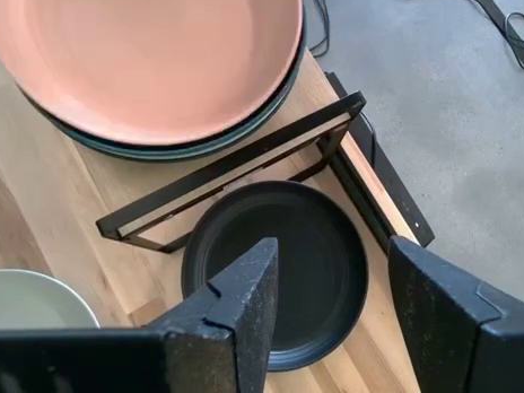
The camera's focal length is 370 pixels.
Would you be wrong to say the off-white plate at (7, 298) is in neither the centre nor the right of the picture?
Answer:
no
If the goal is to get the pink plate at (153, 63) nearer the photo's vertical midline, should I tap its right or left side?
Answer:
left
